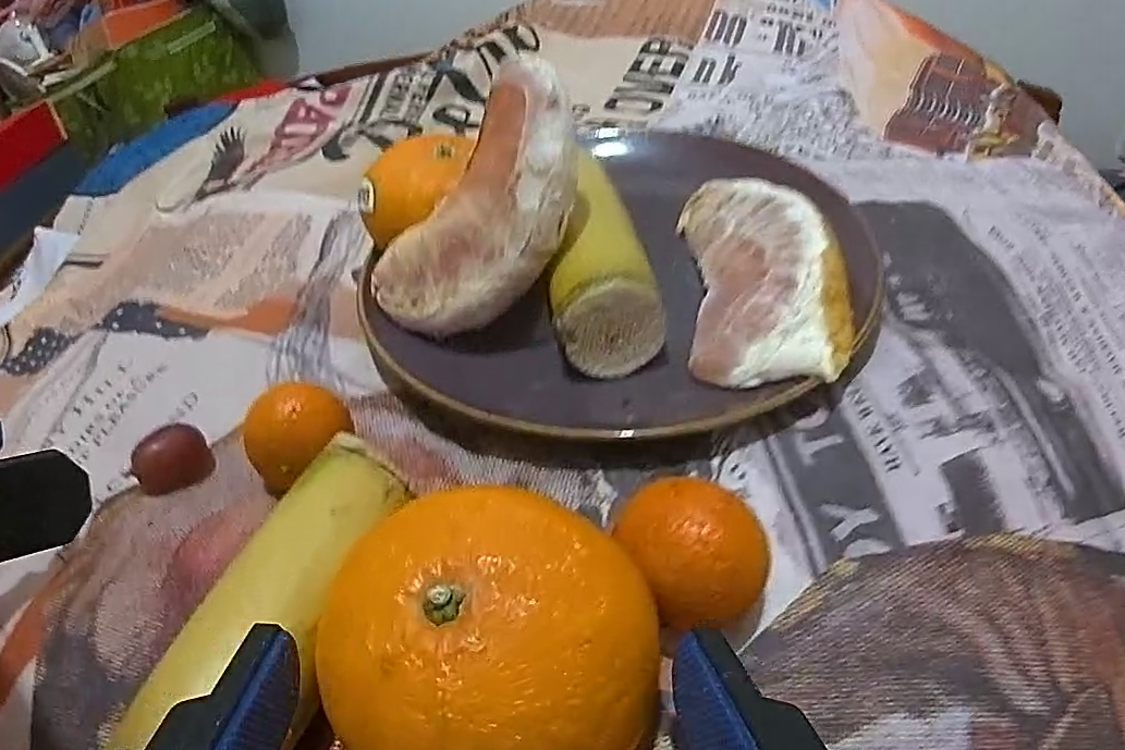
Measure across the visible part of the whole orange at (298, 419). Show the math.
Actual span ≈ 3.1 cm
Opposite edges: (250, 462), (329, 392)
Apparent span = √((329 - 250)² + (462 - 392)²) = 106 px
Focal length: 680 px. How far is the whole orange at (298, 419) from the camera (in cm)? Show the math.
Depth = focal length × actual span / apparent span = 680 × 3.1 / 106 = 19.9 cm
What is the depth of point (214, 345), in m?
0.25
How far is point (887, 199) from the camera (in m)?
0.25
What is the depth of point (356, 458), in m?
0.17
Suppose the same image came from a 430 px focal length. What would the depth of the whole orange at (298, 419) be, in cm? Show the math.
Depth = focal length × actual span / apparent span = 430 × 3.1 / 106 = 12.6 cm
